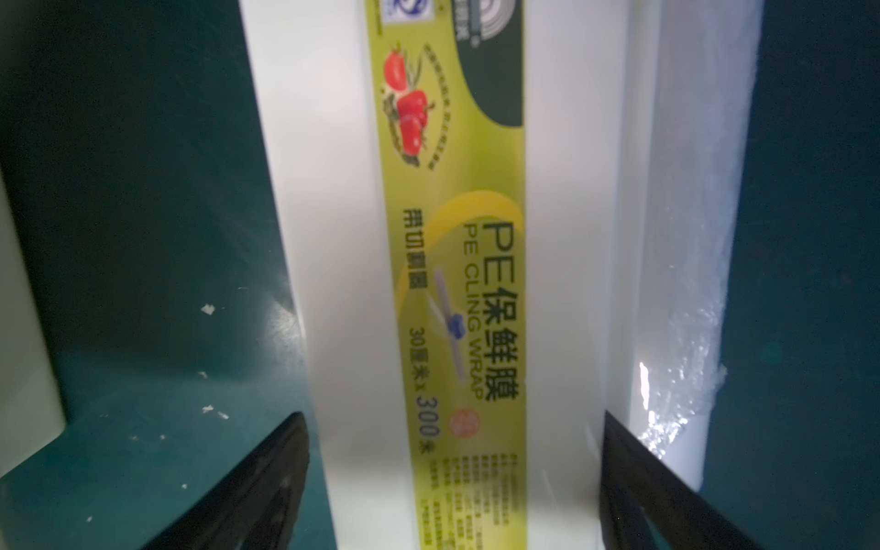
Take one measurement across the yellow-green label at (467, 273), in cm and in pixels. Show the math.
Actual size ≈ 2.9 cm
Edge pixels: (393, 275), (524, 273)
Size in the image = √((524 − 393)² + (275 − 273)²) = 131 px
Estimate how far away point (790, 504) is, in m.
0.190
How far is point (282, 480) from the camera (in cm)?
8.5
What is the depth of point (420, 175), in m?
0.064
